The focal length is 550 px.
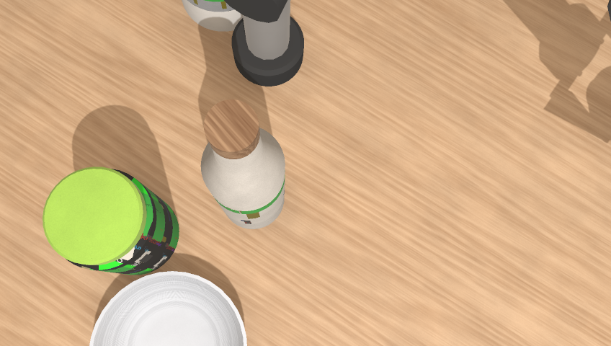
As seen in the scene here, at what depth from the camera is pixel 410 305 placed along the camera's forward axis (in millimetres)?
508

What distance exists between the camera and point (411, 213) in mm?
527

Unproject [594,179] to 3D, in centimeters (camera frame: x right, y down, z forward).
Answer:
(28.7, 0.7, 54.2)

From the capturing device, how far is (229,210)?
1.366 feet

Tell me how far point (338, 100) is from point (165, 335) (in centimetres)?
27.7

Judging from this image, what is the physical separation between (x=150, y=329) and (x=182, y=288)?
4.7 centimetres

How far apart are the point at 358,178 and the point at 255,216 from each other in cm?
13.5

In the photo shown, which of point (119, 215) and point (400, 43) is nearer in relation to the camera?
point (119, 215)

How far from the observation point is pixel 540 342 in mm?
506

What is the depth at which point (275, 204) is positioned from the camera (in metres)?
0.44

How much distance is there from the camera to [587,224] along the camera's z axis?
532mm

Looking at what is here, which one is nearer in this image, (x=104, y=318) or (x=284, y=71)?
(x=104, y=318)

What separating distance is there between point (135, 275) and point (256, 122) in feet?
0.89

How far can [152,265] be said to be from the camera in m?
0.47

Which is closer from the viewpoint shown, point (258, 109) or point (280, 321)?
point (280, 321)

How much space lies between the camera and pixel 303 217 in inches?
20.54

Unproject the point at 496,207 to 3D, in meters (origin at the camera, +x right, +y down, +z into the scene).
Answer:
(0.186, 0.033, 0.532)
